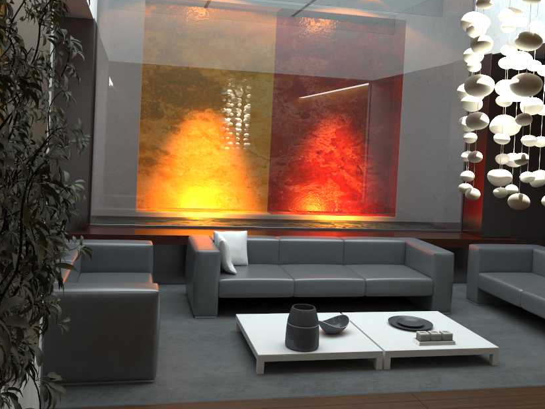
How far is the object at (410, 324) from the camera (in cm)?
527.6
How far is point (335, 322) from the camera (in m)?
4.902
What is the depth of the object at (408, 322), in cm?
527.6
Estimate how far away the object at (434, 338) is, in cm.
483.4
